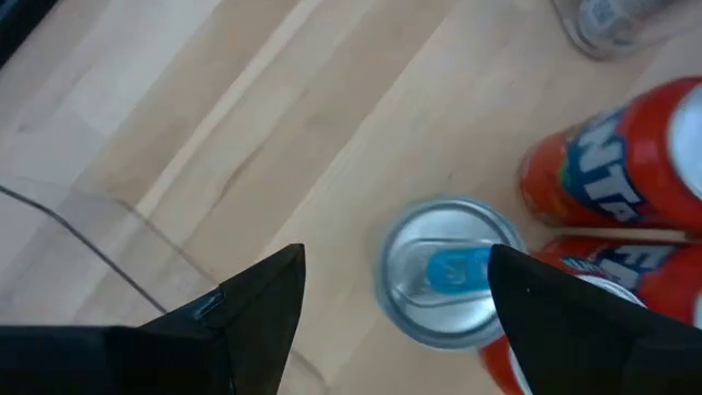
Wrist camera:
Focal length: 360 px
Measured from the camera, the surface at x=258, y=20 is 26.3 cm away.
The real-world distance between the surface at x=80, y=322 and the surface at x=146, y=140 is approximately 13.7 cm.
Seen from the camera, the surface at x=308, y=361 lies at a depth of 24.8 cm.
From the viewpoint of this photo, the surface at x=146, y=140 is 25.8 cm away.
